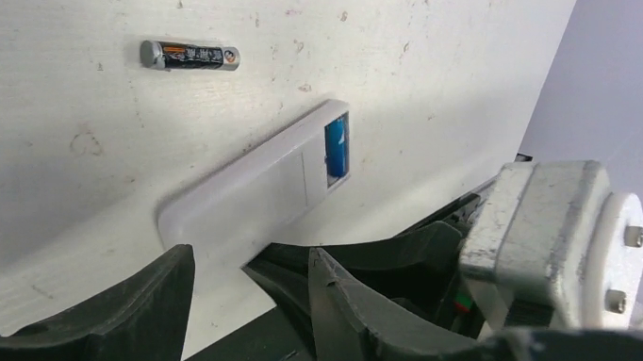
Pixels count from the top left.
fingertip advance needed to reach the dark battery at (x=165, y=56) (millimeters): 57
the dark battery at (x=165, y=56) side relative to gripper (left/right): left
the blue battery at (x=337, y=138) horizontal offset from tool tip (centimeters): 4.7 right
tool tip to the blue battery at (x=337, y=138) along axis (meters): 0.100
